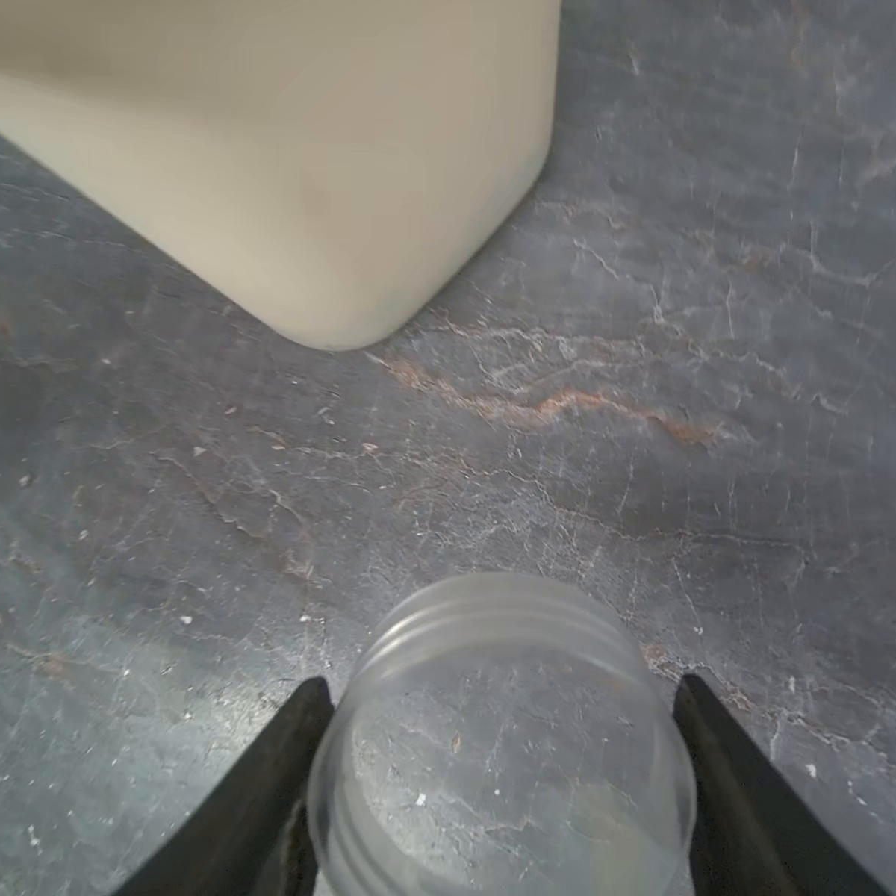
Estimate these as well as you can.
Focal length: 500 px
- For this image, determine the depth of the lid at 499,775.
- About 79 mm.
